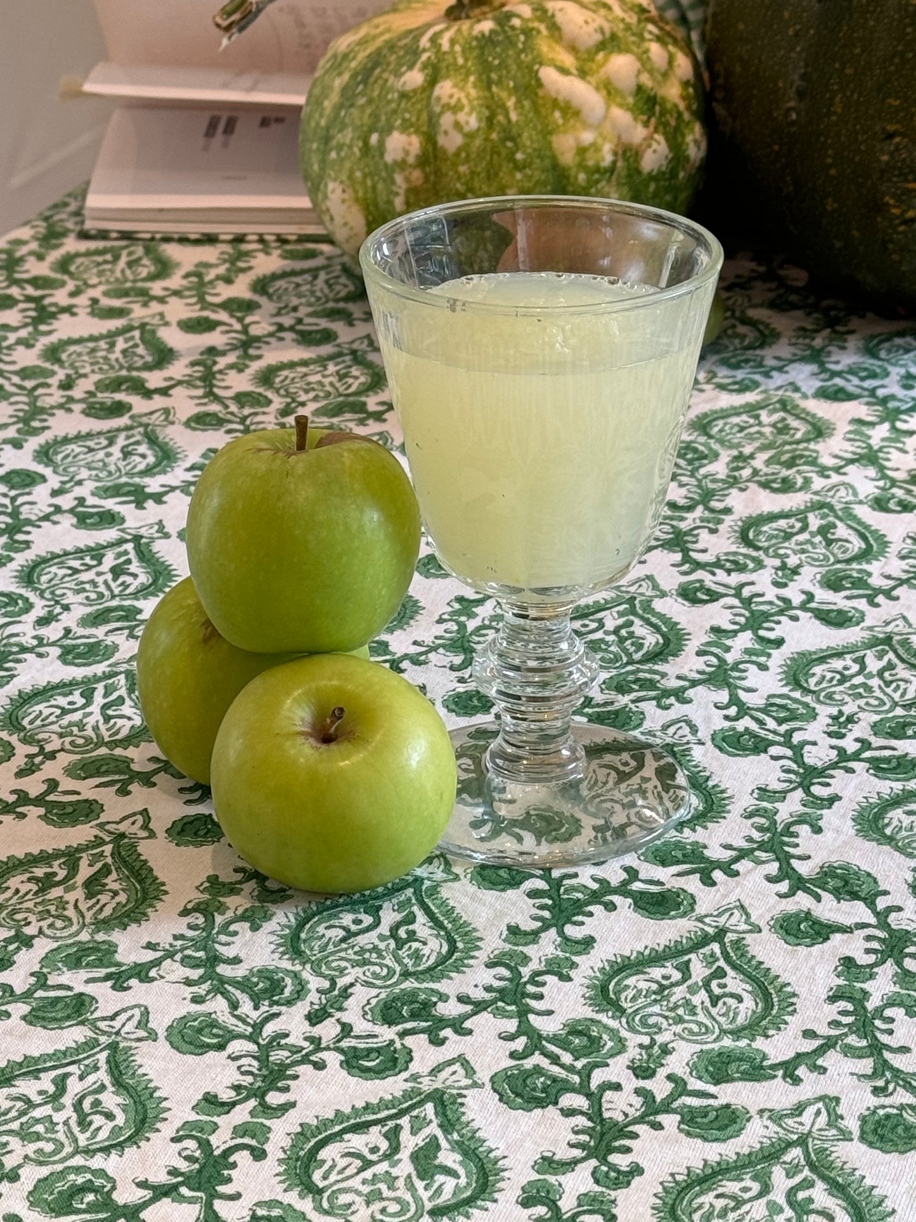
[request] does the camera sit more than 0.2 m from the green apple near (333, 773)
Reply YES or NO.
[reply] YES
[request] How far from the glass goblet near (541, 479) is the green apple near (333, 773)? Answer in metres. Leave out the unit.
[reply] 0.088
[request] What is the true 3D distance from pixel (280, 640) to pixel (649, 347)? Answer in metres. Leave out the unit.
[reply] 0.115
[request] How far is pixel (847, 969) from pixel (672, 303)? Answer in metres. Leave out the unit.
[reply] 0.160
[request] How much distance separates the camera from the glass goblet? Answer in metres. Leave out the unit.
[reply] 0.541
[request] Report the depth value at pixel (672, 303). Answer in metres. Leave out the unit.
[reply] 0.525
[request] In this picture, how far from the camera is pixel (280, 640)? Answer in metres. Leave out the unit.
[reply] 0.551
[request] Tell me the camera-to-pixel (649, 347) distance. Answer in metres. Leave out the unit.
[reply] 0.529
